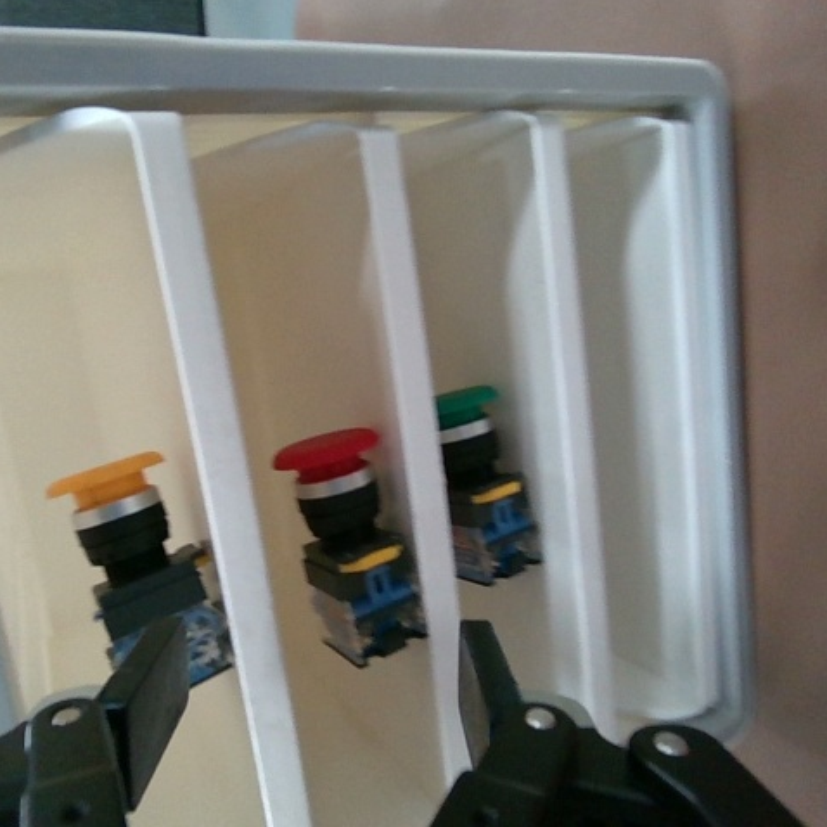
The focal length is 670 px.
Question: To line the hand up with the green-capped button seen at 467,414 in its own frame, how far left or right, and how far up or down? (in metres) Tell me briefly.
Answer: Shift 0.053 m to the right and 0.054 m up.

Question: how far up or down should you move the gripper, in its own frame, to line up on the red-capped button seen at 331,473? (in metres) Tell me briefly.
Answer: Go 0.038 m up.

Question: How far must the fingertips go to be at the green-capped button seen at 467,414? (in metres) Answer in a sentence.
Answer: The Euclidean distance from the gripper fingertips to the green-capped button seen at 467,414 is 0.138 m.

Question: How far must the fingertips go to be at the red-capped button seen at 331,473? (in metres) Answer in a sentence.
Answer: The Euclidean distance from the gripper fingertips to the red-capped button seen at 331,473 is 0.079 m.

